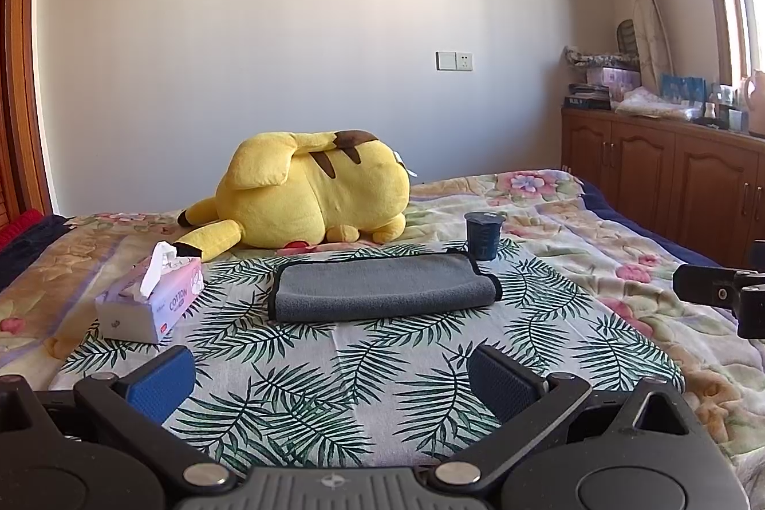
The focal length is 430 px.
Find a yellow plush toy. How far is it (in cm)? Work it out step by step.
Position in the image: (314, 198)
Edges: (287, 132), (298, 245)
Apparent size = sqrt((298 - 287)^2 + (245 - 132)^2) = 114 px
True size ≈ 21.9 cm
Distance = focal length * true size / apparent size = 430 * 21.9 / 114 = 82.6 cm
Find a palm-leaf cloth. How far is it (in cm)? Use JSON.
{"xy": [331, 370], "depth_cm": 40.7}
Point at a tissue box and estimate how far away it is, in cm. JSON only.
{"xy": [154, 301], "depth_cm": 45.1}
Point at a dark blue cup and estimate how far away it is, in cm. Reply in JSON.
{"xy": [484, 235], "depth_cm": 63.7}
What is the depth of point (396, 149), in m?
1.805
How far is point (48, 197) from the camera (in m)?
1.639
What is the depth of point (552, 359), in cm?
38.9
